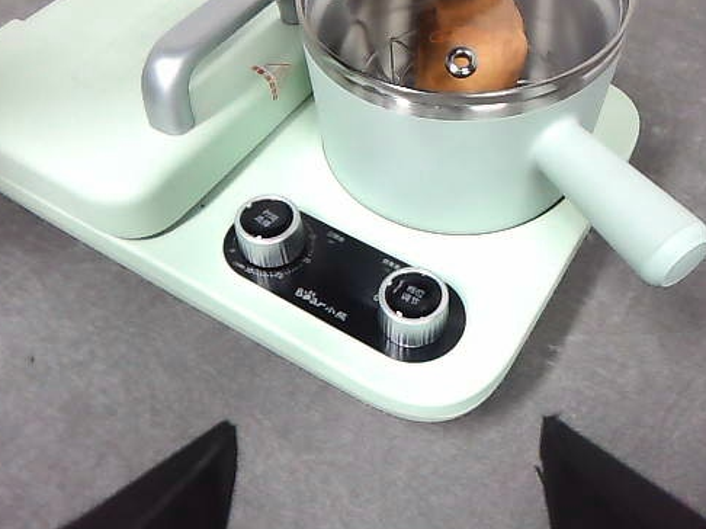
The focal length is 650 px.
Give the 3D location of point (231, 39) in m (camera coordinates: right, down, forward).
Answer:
(-0.068, -0.126, 0.376)

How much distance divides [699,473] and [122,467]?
290 millimetres

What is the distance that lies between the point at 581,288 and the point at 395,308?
147mm

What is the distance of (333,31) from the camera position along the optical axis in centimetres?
34.5

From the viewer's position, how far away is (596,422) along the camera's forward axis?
1.105 feet

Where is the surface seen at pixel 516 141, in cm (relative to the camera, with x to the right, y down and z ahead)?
(7.3, -5.5, 29.2)

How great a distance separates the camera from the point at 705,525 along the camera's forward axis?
3.17 inches

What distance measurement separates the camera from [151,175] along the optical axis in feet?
1.101

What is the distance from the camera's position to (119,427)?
1.144ft

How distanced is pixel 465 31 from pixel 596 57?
0.213ft

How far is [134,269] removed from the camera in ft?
1.209

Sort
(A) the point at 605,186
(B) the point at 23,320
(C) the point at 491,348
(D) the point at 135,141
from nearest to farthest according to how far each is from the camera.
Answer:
(A) the point at 605,186, (C) the point at 491,348, (D) the point at 135,141, (B) the point at 23,320

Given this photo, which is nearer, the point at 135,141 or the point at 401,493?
the point at 401,493

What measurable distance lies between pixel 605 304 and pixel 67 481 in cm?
30.6

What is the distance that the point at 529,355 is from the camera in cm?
36.2

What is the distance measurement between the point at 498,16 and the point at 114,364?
27.3 centimetres

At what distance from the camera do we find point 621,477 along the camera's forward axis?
9.4 centimetres

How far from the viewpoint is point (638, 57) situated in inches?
20.13

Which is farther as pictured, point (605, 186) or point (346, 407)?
point (346, 407)

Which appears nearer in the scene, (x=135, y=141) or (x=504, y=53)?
(x=504, y=53)

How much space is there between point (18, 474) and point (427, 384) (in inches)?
8.37

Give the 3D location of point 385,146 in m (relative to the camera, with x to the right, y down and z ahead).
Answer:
(0.016, -0.056, 0.311)

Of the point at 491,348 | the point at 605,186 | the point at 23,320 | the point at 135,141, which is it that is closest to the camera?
the point at 605,186
